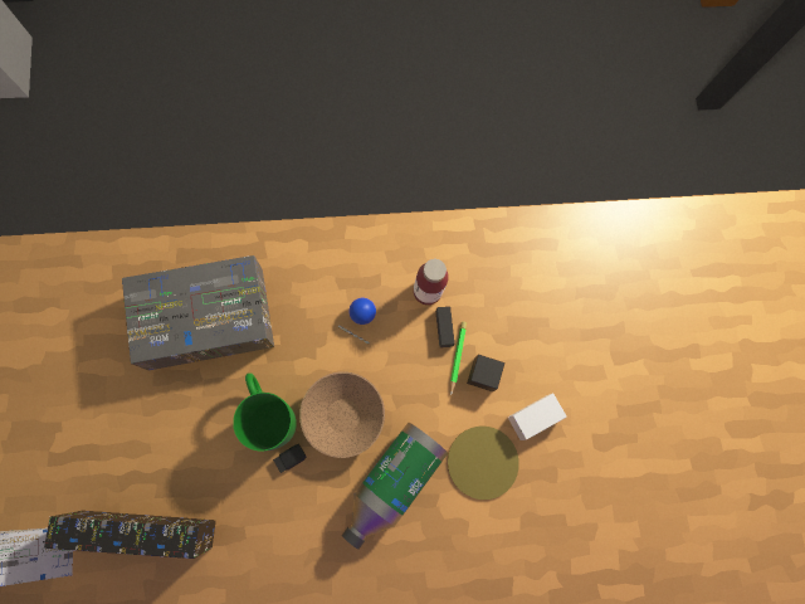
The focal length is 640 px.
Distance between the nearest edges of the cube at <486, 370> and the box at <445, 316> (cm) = 3.6
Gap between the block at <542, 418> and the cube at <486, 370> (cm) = 4.2
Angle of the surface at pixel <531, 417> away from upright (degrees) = 90
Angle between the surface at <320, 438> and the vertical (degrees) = 43
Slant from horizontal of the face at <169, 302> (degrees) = 0
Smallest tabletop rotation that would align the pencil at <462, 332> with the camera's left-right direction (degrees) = 79
